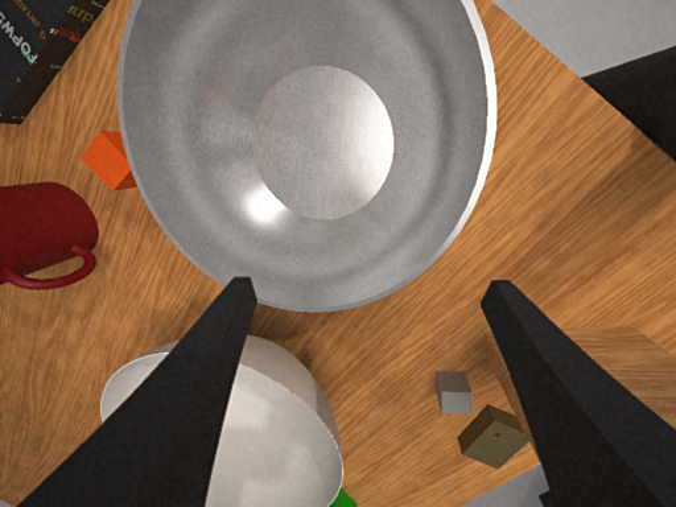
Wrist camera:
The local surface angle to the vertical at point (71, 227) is 0°.
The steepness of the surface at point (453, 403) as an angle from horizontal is 0°.
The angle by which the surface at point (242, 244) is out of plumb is 25°.
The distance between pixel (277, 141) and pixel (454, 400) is 314 mm.
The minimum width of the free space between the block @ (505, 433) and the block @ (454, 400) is 34 mm.
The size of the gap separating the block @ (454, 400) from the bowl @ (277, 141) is 165 mm.
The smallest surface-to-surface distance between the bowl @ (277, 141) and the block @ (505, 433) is 236 mm.
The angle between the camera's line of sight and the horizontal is 67°.
